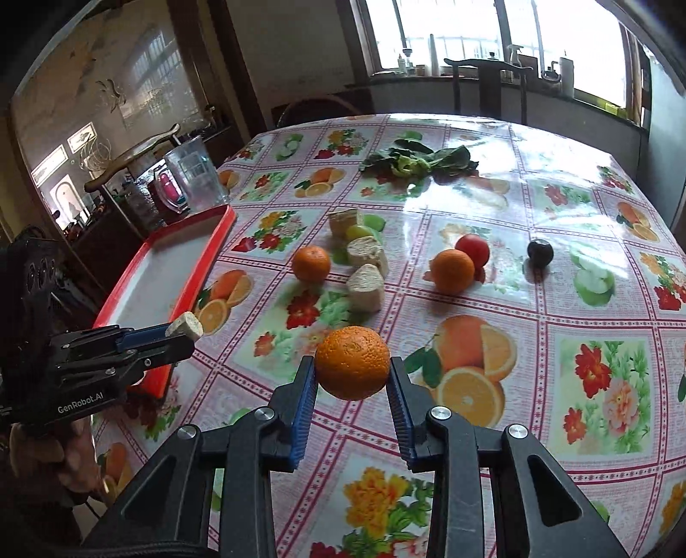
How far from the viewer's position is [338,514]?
119mm

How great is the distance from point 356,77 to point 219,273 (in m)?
1.643

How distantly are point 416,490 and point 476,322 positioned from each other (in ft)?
0.422

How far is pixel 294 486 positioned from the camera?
0.439ft

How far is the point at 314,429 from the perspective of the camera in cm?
15.9

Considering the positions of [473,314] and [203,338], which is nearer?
[473,314]

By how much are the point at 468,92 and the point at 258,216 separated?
1.351m

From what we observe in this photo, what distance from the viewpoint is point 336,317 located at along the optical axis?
219mm

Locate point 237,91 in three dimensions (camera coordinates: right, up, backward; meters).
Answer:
(-0.779, 1.415, -1.301)

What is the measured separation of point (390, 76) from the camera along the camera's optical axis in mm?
1159

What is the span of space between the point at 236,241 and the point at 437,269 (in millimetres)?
272

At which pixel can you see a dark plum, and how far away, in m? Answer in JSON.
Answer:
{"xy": [540, 251], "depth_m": 0.195}

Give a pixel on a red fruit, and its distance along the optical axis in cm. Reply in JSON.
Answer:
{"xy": [473, 249], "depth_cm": 20.7}

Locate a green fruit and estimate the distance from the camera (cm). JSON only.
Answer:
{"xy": [359, 232], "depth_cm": 25.7}

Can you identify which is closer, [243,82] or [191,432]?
[191,432]

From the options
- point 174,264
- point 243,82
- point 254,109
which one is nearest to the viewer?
point 174,264

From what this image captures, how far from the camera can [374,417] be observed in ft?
0.519

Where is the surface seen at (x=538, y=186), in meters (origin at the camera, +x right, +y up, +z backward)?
(0.257, 0.148, -0.270)

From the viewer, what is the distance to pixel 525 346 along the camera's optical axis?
0.163 meters

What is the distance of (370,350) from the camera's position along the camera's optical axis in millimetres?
105
